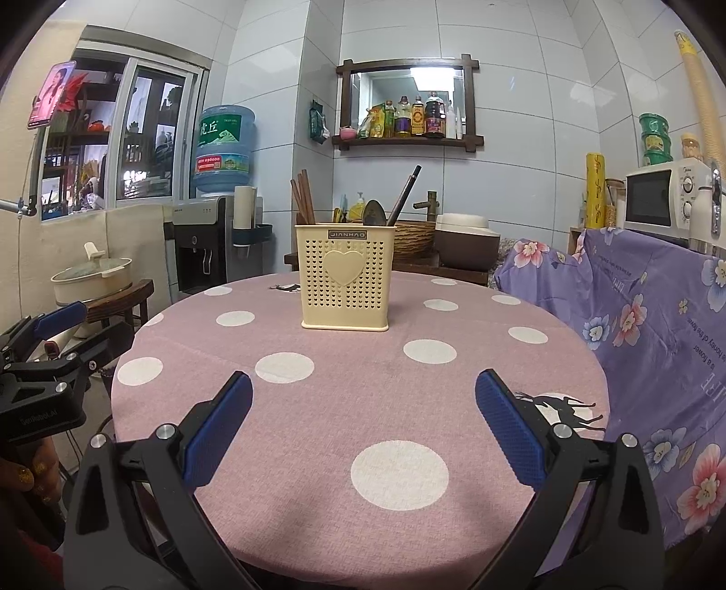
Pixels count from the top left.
Between the dark spoon seen at <375, 212> and the round pink polka-dot table seen at <363, 400>, the one closer to the camera is the round pink polka-dot table.
Between the spot at pixel <231, 194> and the spot at pixel <338, 450>, the one closer to the camera is the spot at pixel <338, 450>.
Between the cream perforated utensil holder seen at <346, 282> and the spot at pixel <526, 206>, the one closer to the camera is the cream perforated utensil holder seen at <346, 282>.
Between the spot at pixel <316, 263> and the spot at pixel <490, 213>, the one closer to the camera is the spot at pixel <316, 263>.
